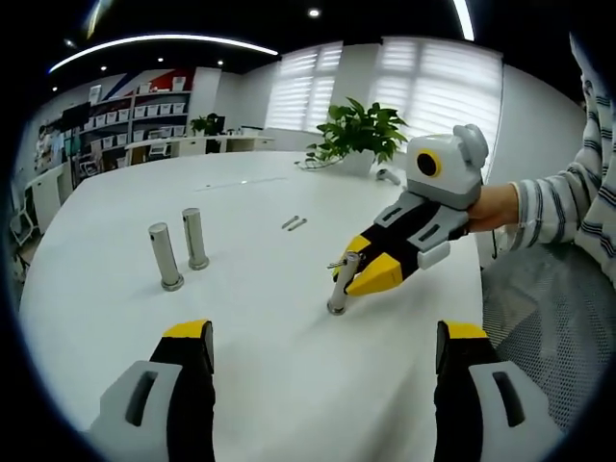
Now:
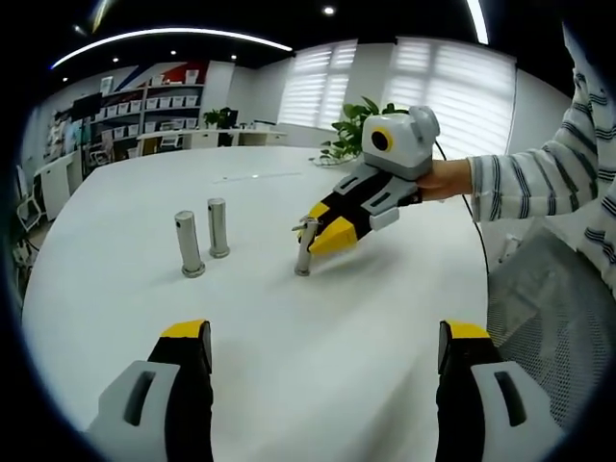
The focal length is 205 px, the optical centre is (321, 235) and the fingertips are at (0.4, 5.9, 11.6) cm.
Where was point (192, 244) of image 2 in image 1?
[168, 257]
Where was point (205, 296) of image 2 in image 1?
[185, 309]
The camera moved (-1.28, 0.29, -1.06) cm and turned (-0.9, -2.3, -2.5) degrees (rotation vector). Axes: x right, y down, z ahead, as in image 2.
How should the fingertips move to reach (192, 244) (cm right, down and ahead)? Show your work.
In image 1: (168, 257)
Lens distortion: too large to triangulate
Depth ≈ 16.6 cm
Right of the camera ≈ -12.3 cm
Down from the camera ≈ 0.9 cm
Offset = (right, down, depth) − fingertips = (-12.3, 0.9, 16.6) − (0.4, 5.9, 11.6) = (-12.7, -5.0, 5.0) cm
Between the fingers? no
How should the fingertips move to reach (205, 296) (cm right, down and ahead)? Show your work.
In image 1: (185, 309)
Lens distortion: too large to triangulate
Depth ≈ 16.1 cm
Right of the camera ≈ -10.8 cm
Down from the camera ≈ 5.7 cm
Offset = (right, down, depth) − fingertips = (-10.8, 5.7, 16.1) − (0.4, 5.9, 11.6) = (-11.2, -0.2, 4.5) cm
Between the fingers? no
